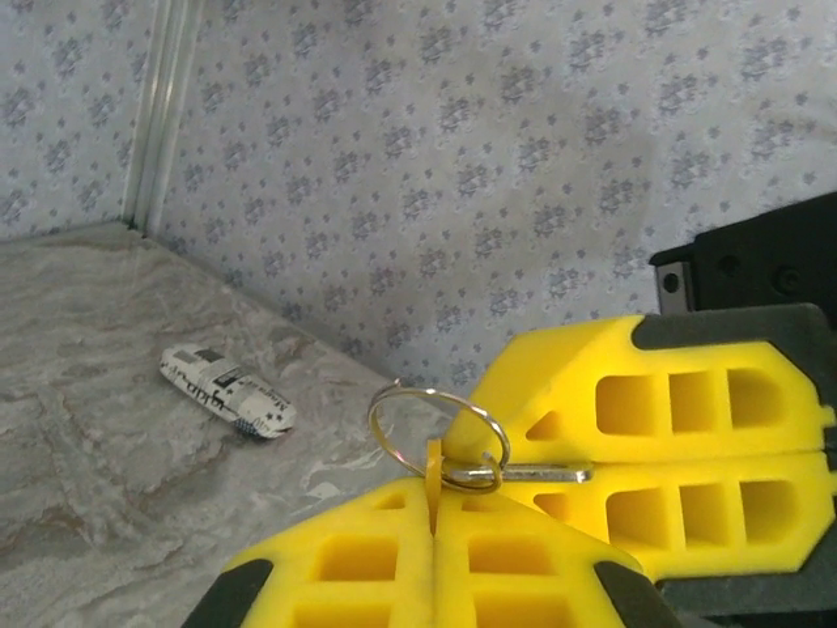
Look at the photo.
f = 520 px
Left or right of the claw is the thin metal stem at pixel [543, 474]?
Right.
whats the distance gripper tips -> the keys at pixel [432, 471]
Approximately 13 mm.
